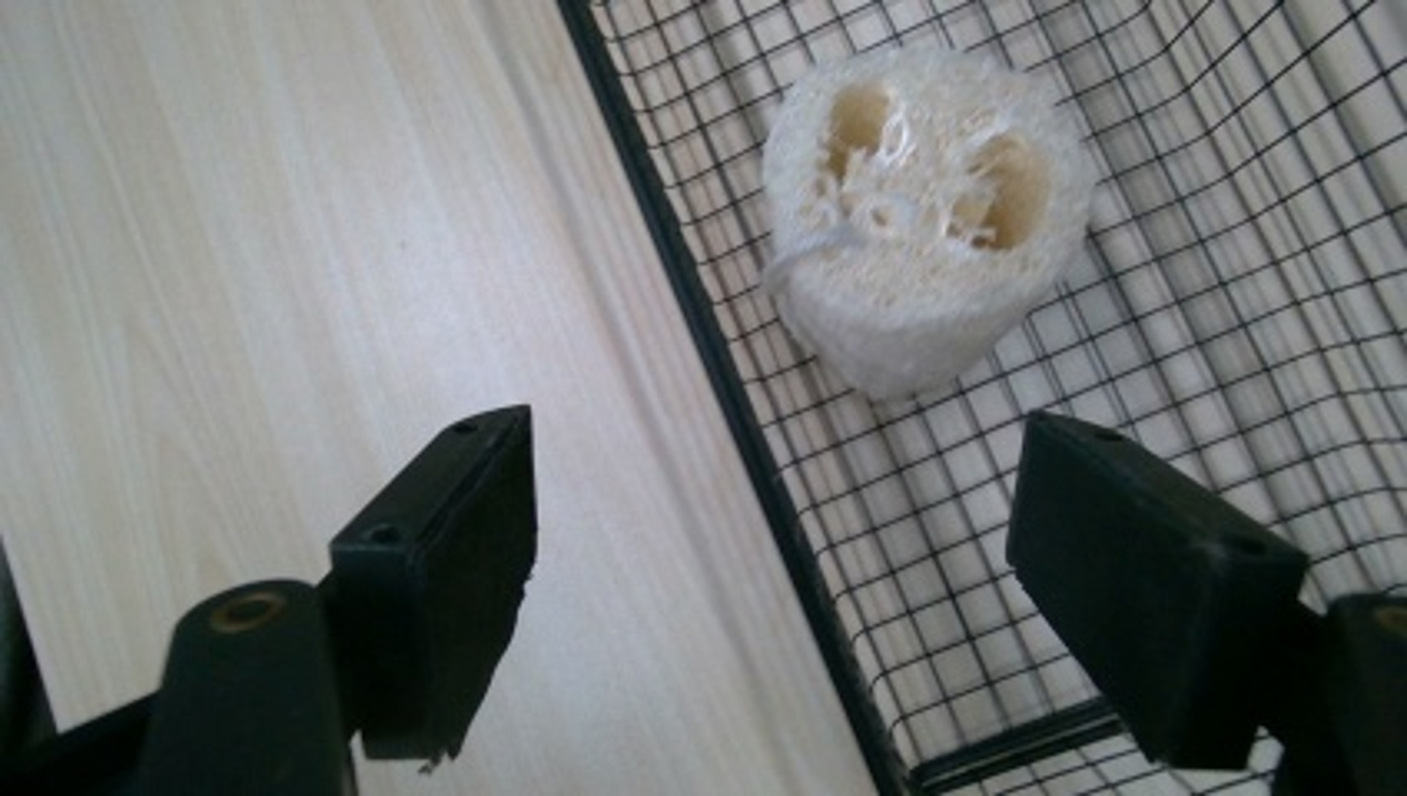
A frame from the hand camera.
> Which way, left or right, should the loofah sponge be dragged across the image to reach the basket seen at (1212, 339)?
right
> Which way does the loofah sponge need to move relative to the camera to reach the basket seen at (1212, 339), farther or closer?
farther
> On screen, must the loofah sponge move down or up to reach the basket seen at (1212, 339)?
down
> Is the loofah sponge thinner than 28 mm in width?
no
